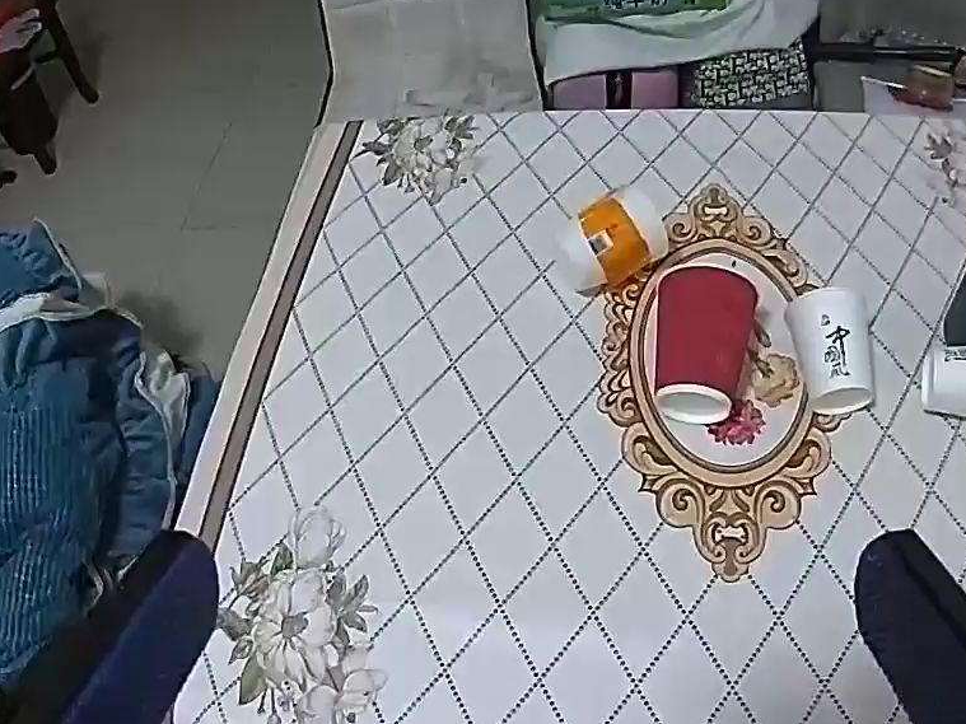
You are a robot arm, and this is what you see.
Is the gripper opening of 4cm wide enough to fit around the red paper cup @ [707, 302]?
no
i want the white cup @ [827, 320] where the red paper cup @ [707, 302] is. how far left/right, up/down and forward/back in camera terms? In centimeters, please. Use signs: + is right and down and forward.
(-10.5, -1.5, +0.6)
